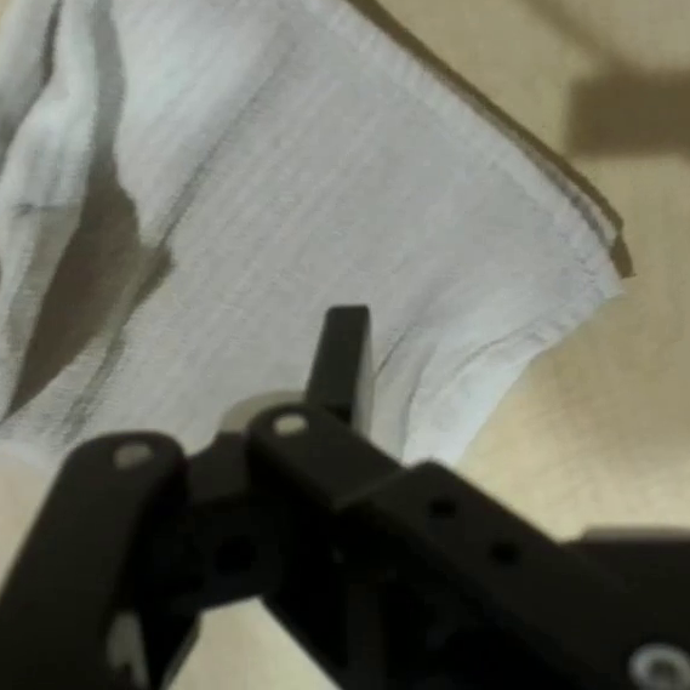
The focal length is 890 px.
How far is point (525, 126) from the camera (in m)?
0.33
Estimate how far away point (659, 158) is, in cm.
34.0
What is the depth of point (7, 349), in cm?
24.4
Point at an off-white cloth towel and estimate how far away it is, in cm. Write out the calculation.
Pixel: (210, 172)
Endpoints: (58, 454), (394, 43)
Apparent span = √((394 − 58)² + (454 − 43)²) = 531 px
Real span ≈ 18.0 cm
Distance = focal length × real span ÷ apparent span = 890 × 18.0 ÷ 531 = 30.2 cm
